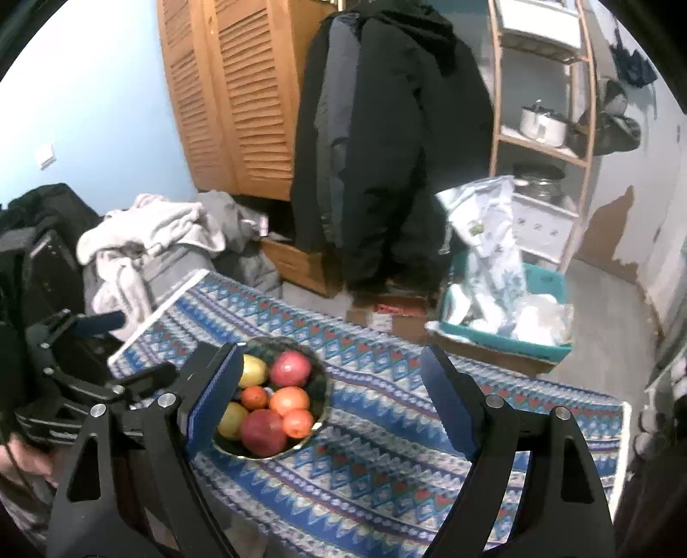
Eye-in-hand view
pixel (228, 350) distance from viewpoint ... 10 cm.
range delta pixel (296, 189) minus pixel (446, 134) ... 23 cm.
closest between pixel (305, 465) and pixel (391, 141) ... Pixel (305, 465).
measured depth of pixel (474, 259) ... 53 cm.
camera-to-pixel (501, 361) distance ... 50 cm.
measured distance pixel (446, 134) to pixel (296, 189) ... 43 cm.
